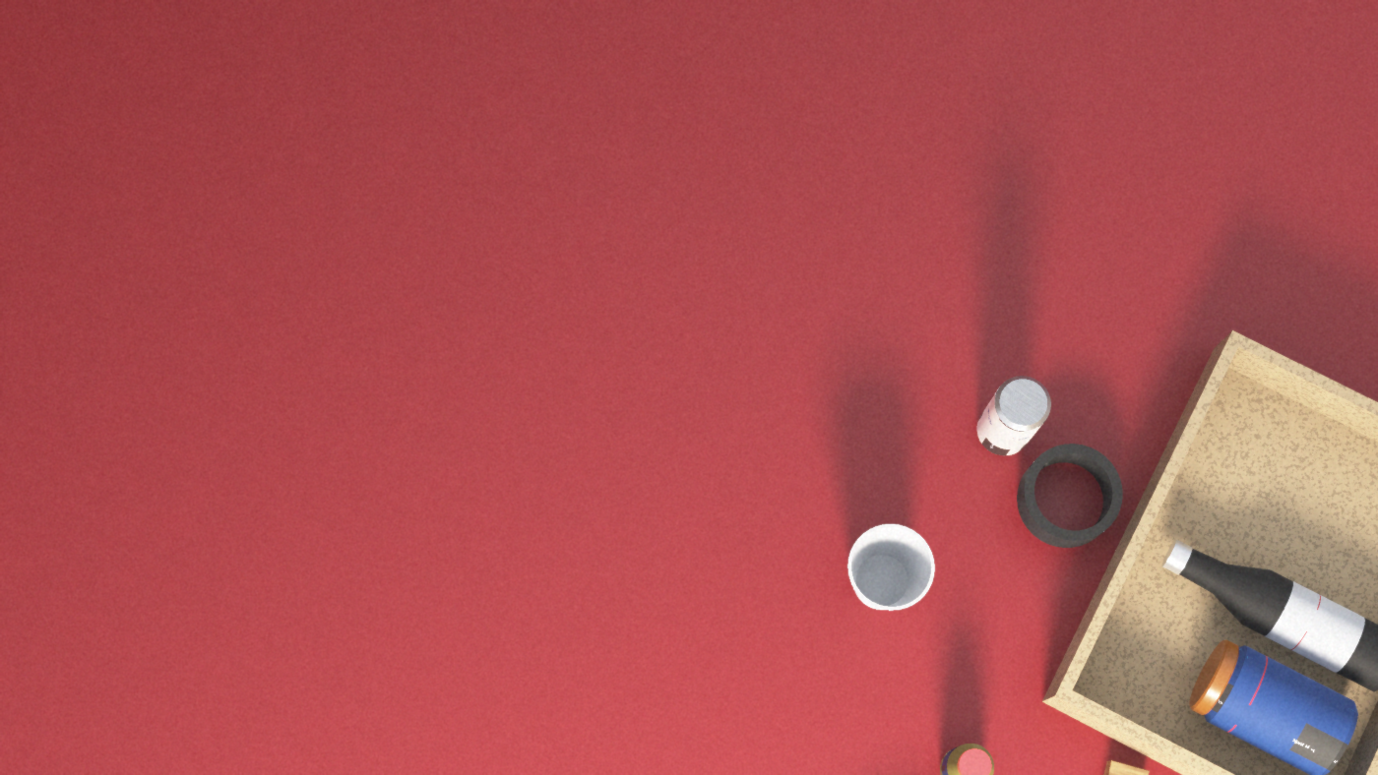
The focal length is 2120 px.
Could you estimate how far the point at (936, 46) is from the camera?
[1] 1.41 m [2] 2.21 m [3] 0.90 m
2
How far into the scene is the can seen at (1014, 415), counting from the camera?
[1] 5.67 m [2] 3.36 m [3] 1.99 m [4] 9.56 m
3
Checking: how far is the cup seen at (891, 567) from my camera right now?
[1] 1.01 m [2] 2.09 m
2
How far does the camera sit from the jar seen at (1274, 708)?
[1] 1.98 m [2] 4.09 m
1
What's the distance between the jar seen at (1274, 708) and the cup seen at (891, 567)?
[1] 0.38 m [2] 0.23 m
1
What distance separates the point at (1159, 482) from the bottle seen at (1285, 613)?
[1] 0.26 m [2] 0.17 m
2
the camera and the bottle seen at (1285, 613) less than 4.4 m apart?
[1] No [2] Yes
2
